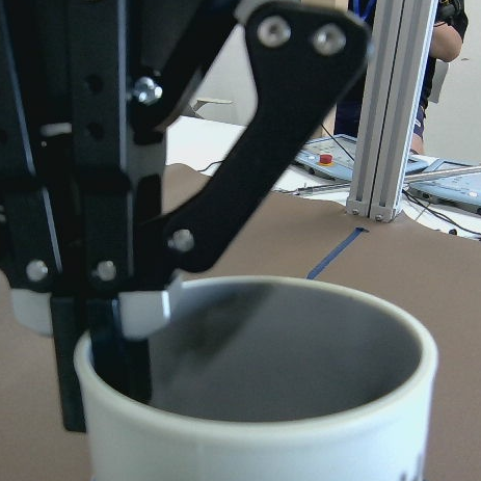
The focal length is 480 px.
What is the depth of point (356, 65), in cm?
9.4
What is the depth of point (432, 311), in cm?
48.7
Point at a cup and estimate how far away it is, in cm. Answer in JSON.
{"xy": [292, 382], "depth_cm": 15.2}
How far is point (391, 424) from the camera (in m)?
0.088
